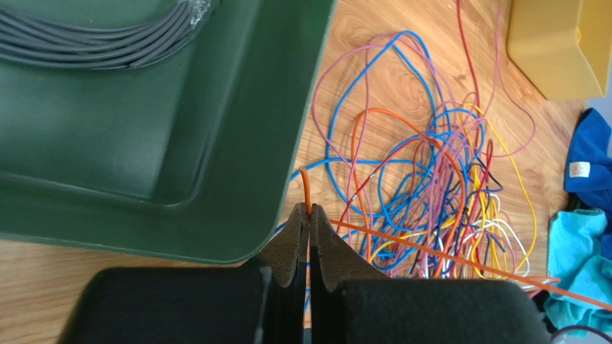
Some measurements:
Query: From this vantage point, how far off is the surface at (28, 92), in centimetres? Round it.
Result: 10 cm
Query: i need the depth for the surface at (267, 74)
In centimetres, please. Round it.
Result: 12 cm
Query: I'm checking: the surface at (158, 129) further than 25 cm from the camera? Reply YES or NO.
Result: NO
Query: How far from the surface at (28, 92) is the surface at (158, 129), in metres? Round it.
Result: 0.04 m
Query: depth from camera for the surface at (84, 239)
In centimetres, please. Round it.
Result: 6 cm
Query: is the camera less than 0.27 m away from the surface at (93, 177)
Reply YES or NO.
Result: YES
